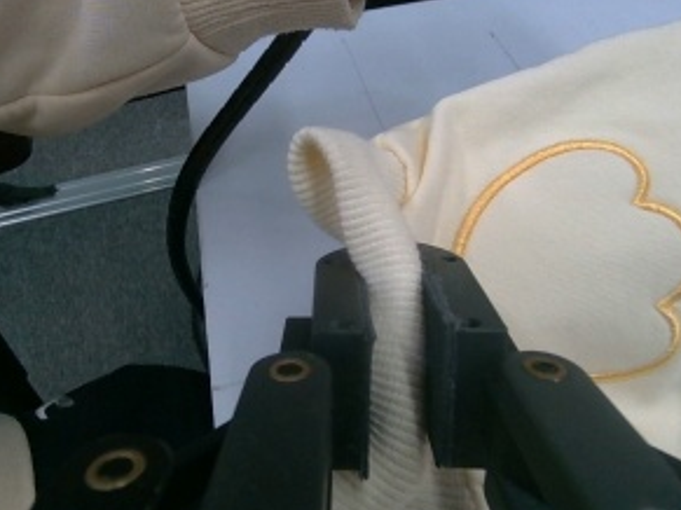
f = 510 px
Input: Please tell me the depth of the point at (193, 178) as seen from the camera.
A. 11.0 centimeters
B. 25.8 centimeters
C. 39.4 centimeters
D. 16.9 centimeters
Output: B
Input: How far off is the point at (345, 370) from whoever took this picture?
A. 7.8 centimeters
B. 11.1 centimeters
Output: A
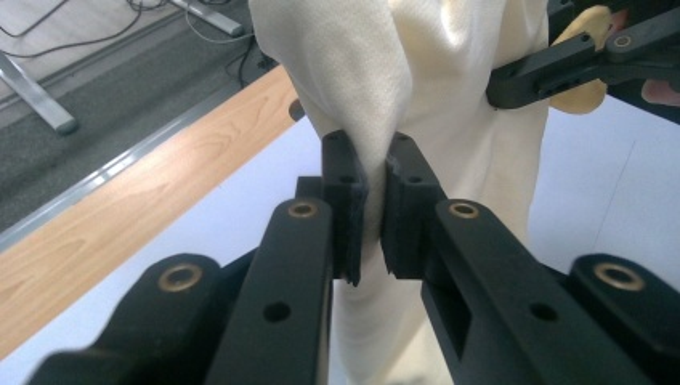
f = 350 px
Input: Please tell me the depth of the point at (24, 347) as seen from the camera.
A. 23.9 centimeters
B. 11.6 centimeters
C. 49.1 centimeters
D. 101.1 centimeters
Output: A
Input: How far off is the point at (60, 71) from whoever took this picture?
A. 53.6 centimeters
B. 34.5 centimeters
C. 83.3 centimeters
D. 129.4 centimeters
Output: D
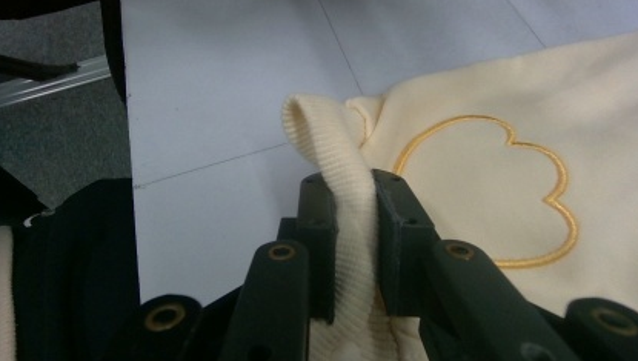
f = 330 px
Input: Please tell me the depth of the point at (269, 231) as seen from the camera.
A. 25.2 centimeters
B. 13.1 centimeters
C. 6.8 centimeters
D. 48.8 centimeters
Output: B
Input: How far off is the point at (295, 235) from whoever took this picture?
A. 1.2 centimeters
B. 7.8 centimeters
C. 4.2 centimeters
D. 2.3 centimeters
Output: B
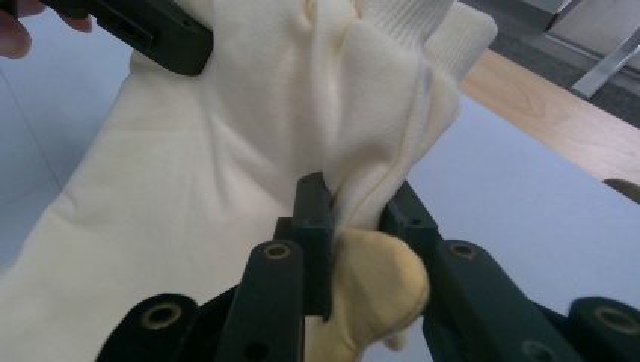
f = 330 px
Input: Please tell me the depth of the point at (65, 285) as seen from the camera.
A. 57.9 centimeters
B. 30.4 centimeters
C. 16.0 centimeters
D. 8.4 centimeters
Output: C
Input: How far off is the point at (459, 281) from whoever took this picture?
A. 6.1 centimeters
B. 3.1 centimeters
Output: A
